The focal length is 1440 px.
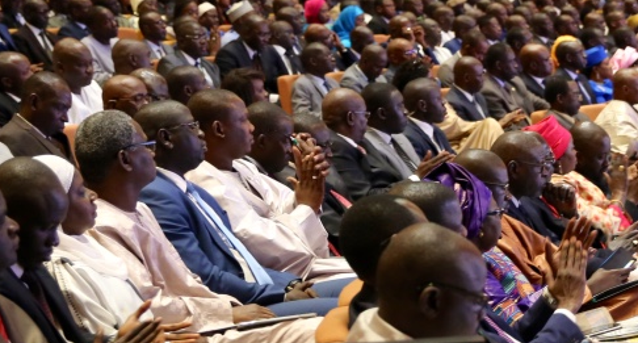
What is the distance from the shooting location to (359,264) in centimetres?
301

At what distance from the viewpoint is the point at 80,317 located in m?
3.26

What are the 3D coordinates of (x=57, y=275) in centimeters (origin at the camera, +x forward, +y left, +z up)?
(328, 57, -23)

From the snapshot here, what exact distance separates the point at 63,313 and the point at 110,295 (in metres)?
0.35

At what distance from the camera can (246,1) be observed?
10.0m

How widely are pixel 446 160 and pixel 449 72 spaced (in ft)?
13.1

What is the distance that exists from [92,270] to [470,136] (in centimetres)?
301

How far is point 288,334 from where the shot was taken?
354 centimetres

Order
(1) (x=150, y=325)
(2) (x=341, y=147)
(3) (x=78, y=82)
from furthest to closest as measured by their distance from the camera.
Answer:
(3) (x=78, y=82) → (2) (x=341, y=147) → (1) (x=150, y=325)

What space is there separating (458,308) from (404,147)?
128 inches

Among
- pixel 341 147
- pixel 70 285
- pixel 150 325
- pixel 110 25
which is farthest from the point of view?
pixel 110 25

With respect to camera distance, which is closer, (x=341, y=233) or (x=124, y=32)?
(x=341, y=233)

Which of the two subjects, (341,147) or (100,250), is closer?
(100,250)

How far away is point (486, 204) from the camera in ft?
12.7

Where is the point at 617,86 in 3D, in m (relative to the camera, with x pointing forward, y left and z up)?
(7.08, -1.48, 0.43)

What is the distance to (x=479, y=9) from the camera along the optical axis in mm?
11056

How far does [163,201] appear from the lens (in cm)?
407

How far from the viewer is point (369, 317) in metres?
2.58

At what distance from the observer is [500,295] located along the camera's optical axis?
12.1 feet

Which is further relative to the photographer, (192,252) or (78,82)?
(78,82)

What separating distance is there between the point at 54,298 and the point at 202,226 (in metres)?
1.12

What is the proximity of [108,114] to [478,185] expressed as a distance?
0.99 meters

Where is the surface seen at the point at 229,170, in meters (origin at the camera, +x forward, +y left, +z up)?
(4.69, 0.29, 0.00)
